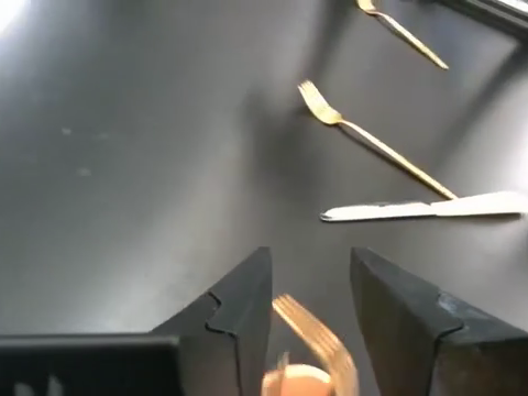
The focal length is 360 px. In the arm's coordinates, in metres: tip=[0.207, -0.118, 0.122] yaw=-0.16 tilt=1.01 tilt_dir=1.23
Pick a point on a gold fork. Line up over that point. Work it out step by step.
Gold fork: at (323, 111)
Going straight down, the gripper lands at: (238, 358)
Offset right in the image ≈ 0.070 m
Offset up in the image ≈ 0.235 m
Image right, in the arm's axes = (cos(yaw), sin(yaw)) = (cos(-0.16), sin(-0.16)) = (0.987, -0.159)
Image up, in the arm's axes = (-sin(yaw), cos(yaw)) = (0.159, 0.987)
Move = offset right · image right + offset up · image up = 0.070 · (0.987, -0.159) + 0.235 · (0.159, 0.987) = (0.106, 0.221) m
Target = tip + move = (0.207, -0.118) + (0.106, 0.221) = (0.313, 0.103) m
Length of the move = √(0.106² + 0.221²) = 0.245 m
Already lined up (within 0.02 m)? 0.245 ≥ 0.02, so no
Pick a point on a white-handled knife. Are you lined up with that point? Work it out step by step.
White-handled knife: at (507, 202)
Going straight down, the gripper lands at: (238, 358)
Offset right in the image ≈ 0.247 m
Offset up in the image ≈ 0.149 m
Image right, in the arm's axes = (cos(yaw), sin(yaw)) = (cos(-0.16), sin(-0.16)) = (0.987, -0.159)
Image up, in the arm's axes = (-sin(yaw), cos(yaw)) = (0.159, 0.987)
Move = offset right · image right + offset up · image up = 0.247 · (0.987, -0.159) + 0.149 · (0.159, 0.987) = (0.267, 0.108) m
Target = tip + move = (0.207, -0.118) + (0.267, 0.108) = (0.474, -0.010) m
Length of the move = √(0.267² + 0.108²) = 0.288 m
Lined up (within 0.02 m)? 0.288 ≥ 0.02, so no
